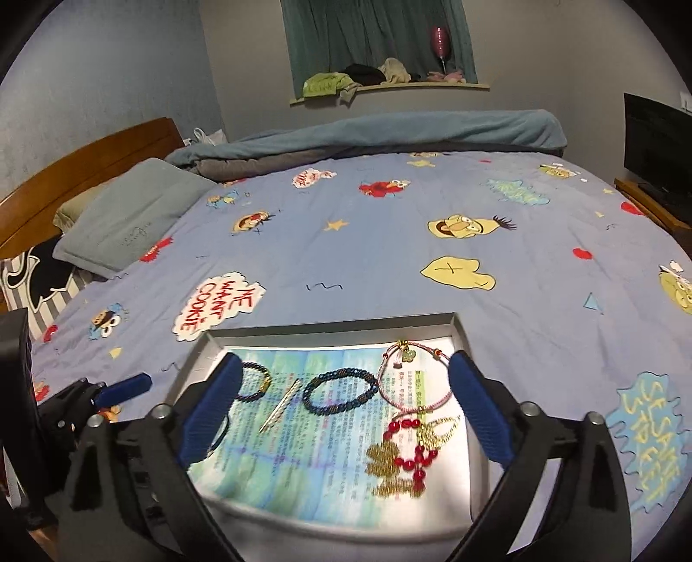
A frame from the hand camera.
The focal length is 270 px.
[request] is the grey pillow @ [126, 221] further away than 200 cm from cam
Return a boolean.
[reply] False
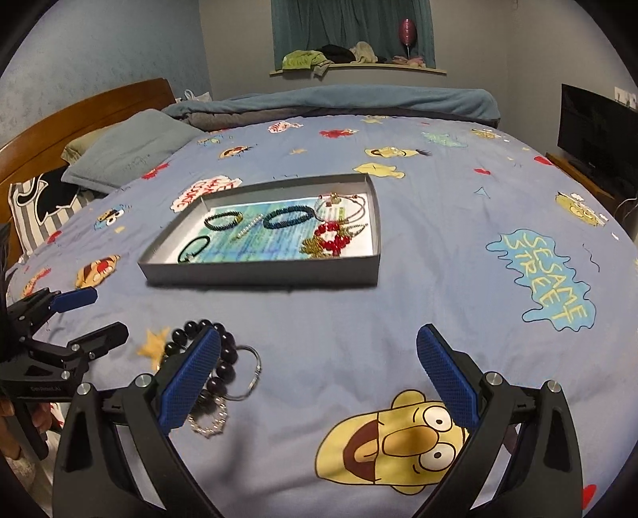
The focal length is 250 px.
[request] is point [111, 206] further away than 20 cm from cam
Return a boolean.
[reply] True
